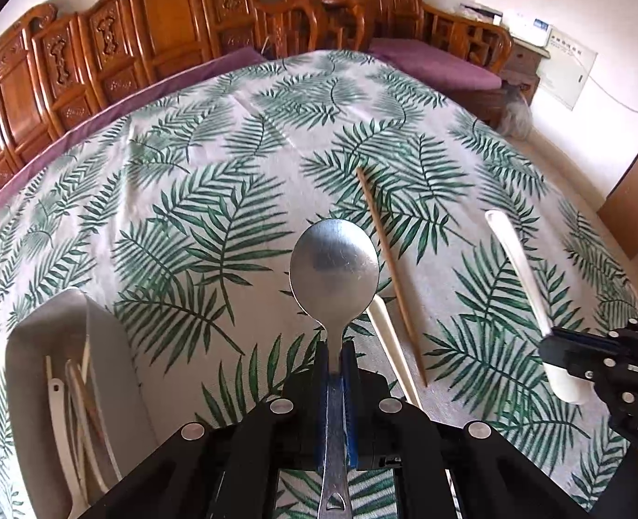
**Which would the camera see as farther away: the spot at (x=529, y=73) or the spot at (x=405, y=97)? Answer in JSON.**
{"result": "spot at (x=529, y=73)"}

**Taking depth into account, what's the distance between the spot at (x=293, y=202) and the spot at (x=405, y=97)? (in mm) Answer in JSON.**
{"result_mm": 295}

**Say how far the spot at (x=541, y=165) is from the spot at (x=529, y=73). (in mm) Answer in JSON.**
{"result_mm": 534}

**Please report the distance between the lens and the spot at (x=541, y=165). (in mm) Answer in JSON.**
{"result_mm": 1165}

